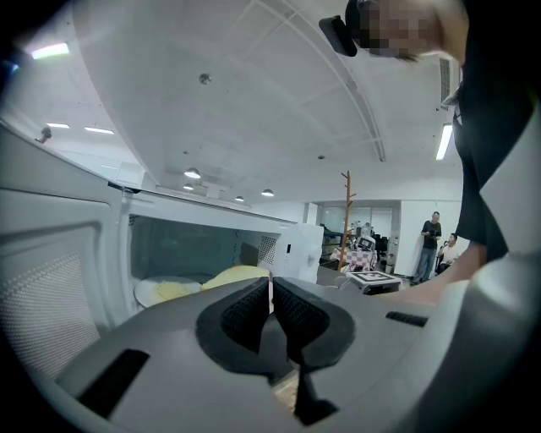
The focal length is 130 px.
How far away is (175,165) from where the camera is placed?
4.70 m

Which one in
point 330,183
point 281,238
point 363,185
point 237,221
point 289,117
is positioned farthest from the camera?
point 330,183

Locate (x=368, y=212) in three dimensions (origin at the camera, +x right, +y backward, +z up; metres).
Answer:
(3.990, -4.432, 0.163)

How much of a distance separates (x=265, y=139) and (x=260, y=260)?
13.549 feet

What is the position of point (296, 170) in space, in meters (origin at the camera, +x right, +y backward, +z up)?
(1.148, -5.374, 2.032)

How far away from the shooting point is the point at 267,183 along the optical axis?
6.52 metres

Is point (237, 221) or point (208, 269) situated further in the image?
point (208, 269)

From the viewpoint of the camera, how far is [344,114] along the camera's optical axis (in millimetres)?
2176

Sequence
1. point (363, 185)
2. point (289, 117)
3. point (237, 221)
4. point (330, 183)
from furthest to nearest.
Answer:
1. point (330, 183)
2. point (363, 185)
3. point (289, 117)
4. point (237, 221)

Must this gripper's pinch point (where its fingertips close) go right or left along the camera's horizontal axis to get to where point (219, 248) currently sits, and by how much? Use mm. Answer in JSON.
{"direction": "left", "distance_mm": 189}

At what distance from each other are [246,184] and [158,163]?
4296 millimetres

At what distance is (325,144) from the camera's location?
339.2 cm

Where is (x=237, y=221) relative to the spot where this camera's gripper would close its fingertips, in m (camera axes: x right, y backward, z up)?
(-0.064, -0.109, 0.046)

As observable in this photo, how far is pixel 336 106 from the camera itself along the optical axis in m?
2.02

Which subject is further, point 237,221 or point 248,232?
point 248,232

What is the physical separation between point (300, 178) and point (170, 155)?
537.1cm

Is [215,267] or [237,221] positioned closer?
[237,221]

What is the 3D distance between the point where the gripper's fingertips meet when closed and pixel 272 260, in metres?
0.20

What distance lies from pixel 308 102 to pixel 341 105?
68.0 cm

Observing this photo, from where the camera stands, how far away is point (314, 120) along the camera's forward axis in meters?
2.60

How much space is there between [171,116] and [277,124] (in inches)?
114.17

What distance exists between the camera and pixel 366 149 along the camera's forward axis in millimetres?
3043

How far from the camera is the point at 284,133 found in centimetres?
323.4

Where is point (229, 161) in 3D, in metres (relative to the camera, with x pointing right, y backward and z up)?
(-1.691, -4.987, 2.291)

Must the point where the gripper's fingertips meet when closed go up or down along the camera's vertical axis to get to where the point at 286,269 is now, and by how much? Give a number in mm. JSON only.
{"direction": "down", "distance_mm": 78}

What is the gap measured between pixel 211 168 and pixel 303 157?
158.58 inches

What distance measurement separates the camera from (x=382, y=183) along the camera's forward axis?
3.10 metres
